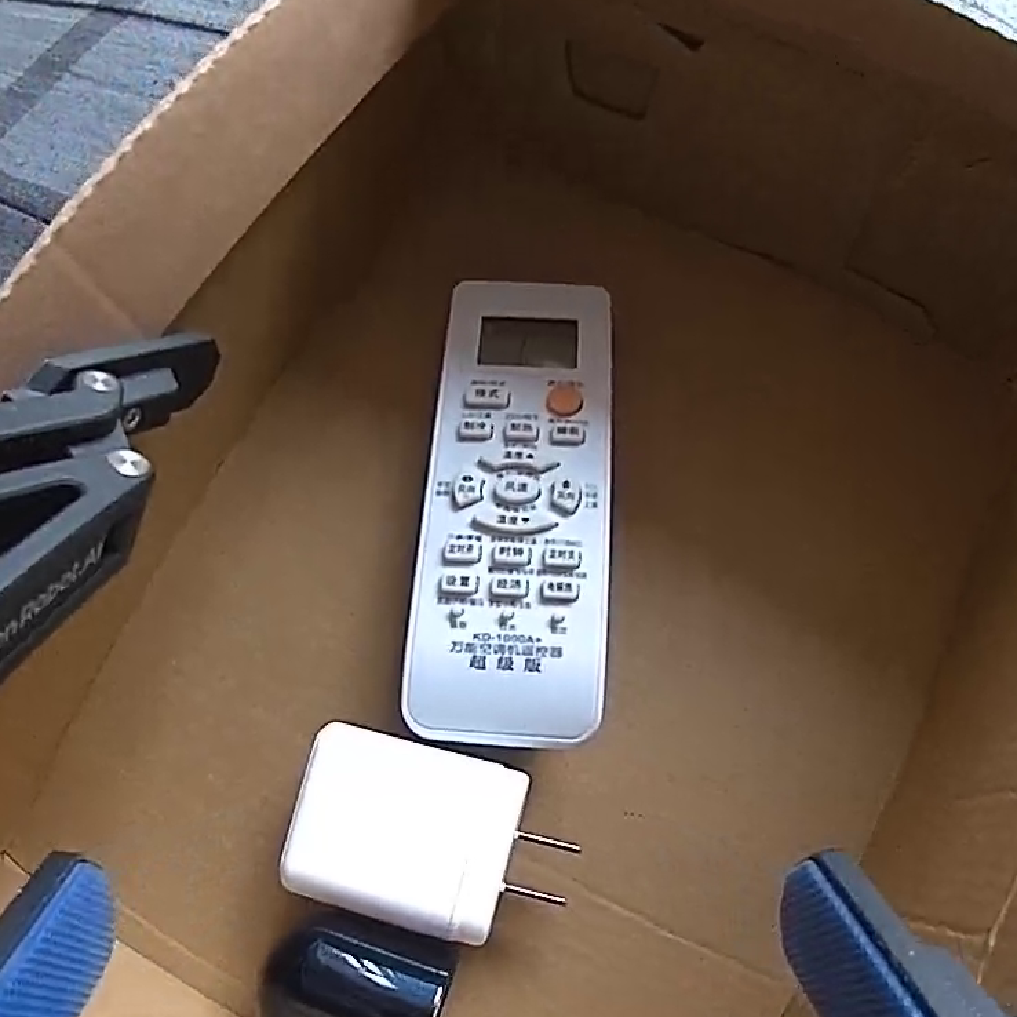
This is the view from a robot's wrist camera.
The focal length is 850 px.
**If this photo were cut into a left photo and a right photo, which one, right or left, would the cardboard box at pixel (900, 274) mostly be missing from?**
left

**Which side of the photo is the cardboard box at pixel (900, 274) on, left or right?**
right

